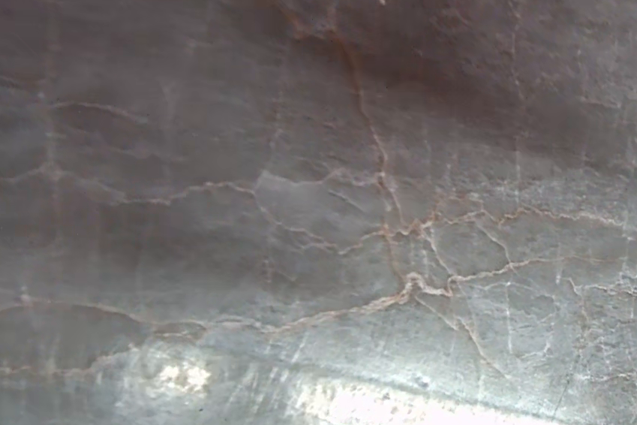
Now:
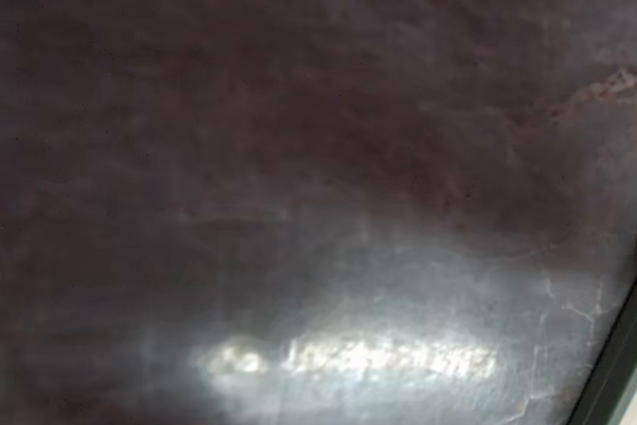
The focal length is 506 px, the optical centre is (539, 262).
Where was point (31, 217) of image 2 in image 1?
[536, 88]
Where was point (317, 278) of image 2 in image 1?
[625, 145]
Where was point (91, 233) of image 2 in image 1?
[552, 100]
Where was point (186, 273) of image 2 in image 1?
[577, 128]
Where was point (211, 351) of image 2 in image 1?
[576, 172]
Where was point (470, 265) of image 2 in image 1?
out of view
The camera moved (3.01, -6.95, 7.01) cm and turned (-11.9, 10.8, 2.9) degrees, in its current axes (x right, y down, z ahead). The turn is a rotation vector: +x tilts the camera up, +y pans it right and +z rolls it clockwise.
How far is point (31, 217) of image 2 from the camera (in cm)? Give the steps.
In image 1: (536, 88)
Lens distortion: small, but non-square pixels can throw off triangulation
Estimated depth ≈ 5.9 cm
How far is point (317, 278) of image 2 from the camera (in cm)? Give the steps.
In image 1: (625, 145)
Lens distortion: small, but non-square pixels can throw off triangulation
Estimated depth ≈ 8.0 cm
